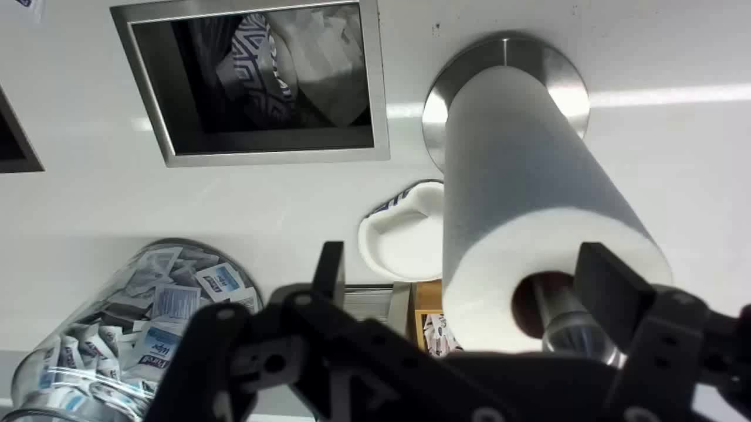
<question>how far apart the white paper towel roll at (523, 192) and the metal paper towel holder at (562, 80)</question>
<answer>Approximately 26.9 centimetres</answer>
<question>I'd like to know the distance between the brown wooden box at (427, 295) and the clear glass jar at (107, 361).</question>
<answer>Approximately 36.8 centimetres</answer>
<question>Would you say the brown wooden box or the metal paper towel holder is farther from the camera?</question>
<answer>The brown wooden box</answer>
